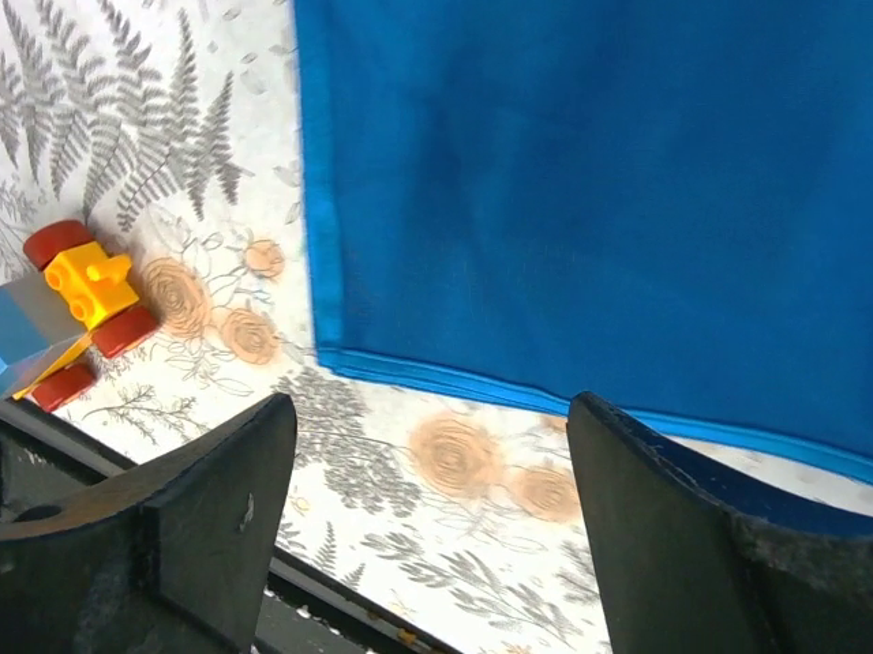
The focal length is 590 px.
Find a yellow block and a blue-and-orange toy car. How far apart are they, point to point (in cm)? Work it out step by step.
Yellow block: pixel (85, 275), depth ≈ 25.0 cm
Blue-and-orange toy car: pixel (4, 344), depth ≈ 22.8 cm
Offset across the image ≈ 3.4 cm
Depth offset = 25.0 - 22.8 = 2.2 cm
Straight-line distance = √(offset across the image² + depth offset²) = √(3.4² + 2.2²) = 4.0 cm
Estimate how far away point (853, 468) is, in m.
0.193
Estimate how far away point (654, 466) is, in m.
0.094
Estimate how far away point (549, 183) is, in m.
0.195
